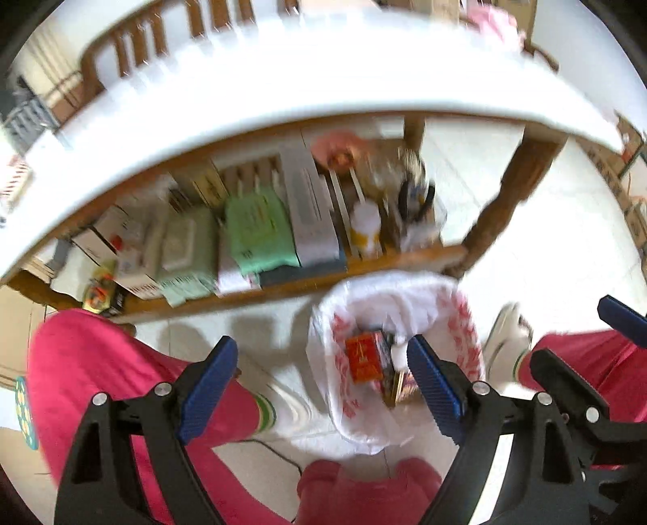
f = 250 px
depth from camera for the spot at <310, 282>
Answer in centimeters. roughly 40.5 cm
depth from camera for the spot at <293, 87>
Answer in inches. roughly 3.4 in
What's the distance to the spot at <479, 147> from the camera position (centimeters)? roughly 77.4 cm
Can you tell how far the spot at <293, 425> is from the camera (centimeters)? roughly 45.7 cm
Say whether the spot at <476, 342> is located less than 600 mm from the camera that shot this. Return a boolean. true
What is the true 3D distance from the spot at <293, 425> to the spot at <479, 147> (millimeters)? roughly 1145 mm
